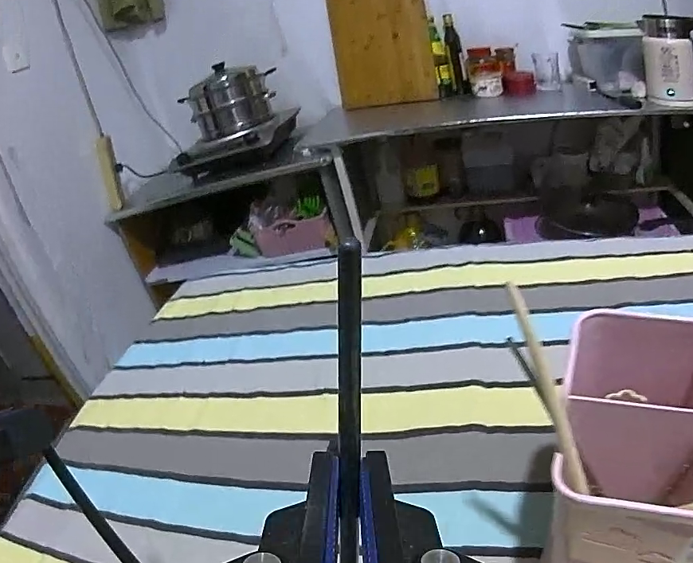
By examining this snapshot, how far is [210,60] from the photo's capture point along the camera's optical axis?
5.171ft

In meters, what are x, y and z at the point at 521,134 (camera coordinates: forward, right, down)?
(1.441, 0.548, -0.475)

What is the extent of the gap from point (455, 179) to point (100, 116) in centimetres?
115.6

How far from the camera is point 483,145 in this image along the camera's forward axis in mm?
1443

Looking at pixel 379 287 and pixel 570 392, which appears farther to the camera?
pixel 379 287

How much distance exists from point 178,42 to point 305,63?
480 mm

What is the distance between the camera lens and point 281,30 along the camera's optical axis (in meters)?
1.493

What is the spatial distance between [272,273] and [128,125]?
3.856 feet

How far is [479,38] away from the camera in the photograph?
138.9cm

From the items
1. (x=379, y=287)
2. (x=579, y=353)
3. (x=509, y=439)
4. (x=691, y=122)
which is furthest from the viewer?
(x=691, y=122)

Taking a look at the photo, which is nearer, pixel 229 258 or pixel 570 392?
pixel 570 392

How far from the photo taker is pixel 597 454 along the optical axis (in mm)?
204

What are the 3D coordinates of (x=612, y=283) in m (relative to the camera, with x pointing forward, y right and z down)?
(0.469, 0.284, -0.005)

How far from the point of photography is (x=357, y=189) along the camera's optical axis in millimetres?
1362

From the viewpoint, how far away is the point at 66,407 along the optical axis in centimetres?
163.3

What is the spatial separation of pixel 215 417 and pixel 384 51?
1.326 meters

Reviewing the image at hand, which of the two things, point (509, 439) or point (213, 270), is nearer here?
point (509, 439)

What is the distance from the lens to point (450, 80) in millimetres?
1431

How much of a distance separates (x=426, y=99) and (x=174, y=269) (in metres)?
0.958

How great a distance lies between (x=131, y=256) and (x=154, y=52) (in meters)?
0.774

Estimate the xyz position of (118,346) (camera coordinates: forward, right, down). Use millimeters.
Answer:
(1448, -734, 192)

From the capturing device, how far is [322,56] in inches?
59.72

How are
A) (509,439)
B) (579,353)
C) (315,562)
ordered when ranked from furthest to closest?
(509,439)
(579,353)
(315,562)
